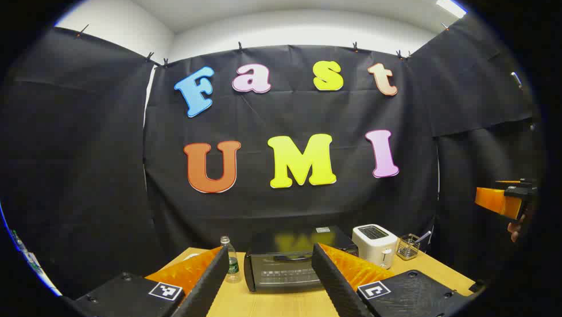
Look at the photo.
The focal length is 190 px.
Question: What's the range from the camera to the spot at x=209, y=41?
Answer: About 1046 mm.

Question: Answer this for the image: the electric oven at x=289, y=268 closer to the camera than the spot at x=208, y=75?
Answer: yep

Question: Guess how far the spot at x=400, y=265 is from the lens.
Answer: That's 482 mm.

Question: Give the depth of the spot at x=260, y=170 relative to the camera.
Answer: Somewhere near 931 mm.

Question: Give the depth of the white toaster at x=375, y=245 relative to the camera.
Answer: I'd estimate 487 mm.

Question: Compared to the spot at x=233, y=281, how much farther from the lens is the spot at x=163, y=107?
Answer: That's about 406 mm.

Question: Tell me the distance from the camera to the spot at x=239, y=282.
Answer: It's about 503 mm away.

